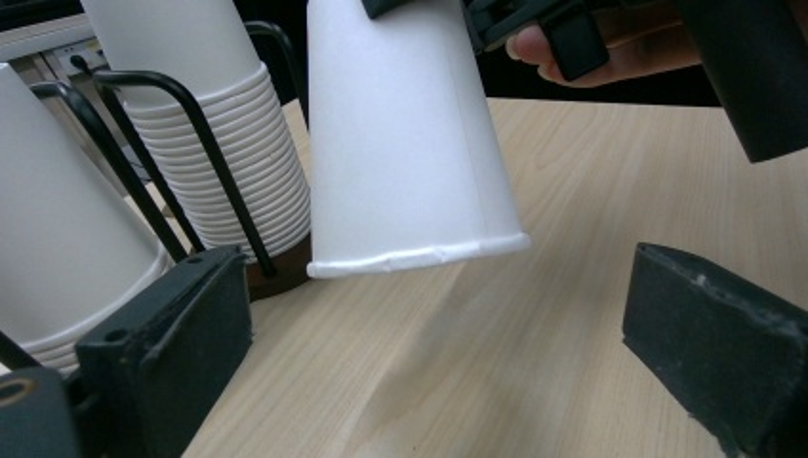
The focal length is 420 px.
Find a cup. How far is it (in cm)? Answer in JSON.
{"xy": [410, 144], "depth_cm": 11.6}
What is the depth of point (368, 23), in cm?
11.9
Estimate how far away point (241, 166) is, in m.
0.215
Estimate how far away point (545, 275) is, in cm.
21.8
